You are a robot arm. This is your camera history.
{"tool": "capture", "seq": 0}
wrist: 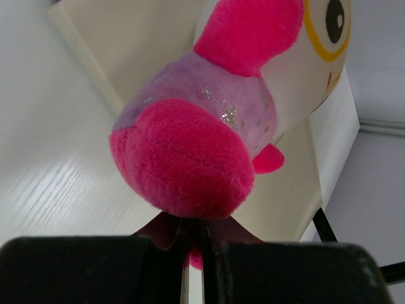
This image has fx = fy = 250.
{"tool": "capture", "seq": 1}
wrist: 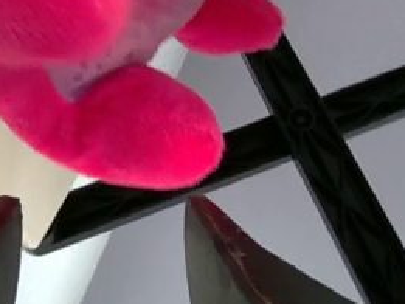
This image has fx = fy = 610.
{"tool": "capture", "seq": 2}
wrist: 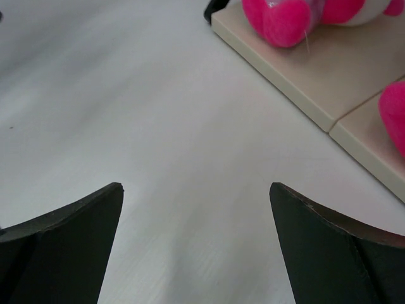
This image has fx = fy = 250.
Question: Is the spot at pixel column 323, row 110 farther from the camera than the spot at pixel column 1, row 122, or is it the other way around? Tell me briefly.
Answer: the spot at pixel column 1, row 122

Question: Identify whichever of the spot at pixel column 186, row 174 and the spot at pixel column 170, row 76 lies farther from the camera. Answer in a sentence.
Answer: The spot at pixel column 170, row 76 is the farther one.

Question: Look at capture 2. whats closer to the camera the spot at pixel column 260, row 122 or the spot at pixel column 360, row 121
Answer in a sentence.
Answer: The spot at pixel column 360, row 121 is the nearer one.

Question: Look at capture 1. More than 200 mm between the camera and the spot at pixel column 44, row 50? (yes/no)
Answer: No.

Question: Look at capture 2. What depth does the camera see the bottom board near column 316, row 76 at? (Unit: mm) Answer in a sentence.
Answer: I'd say 280 mm.

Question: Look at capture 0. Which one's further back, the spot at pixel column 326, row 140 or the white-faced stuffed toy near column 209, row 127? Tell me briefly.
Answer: Looks like the spot at pixel column 326, row 140.

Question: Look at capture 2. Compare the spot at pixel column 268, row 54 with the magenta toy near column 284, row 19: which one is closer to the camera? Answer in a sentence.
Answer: The magenta toy near column 284, row 19 is nearer the lens.

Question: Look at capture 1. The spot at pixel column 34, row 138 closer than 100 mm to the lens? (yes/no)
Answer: No.

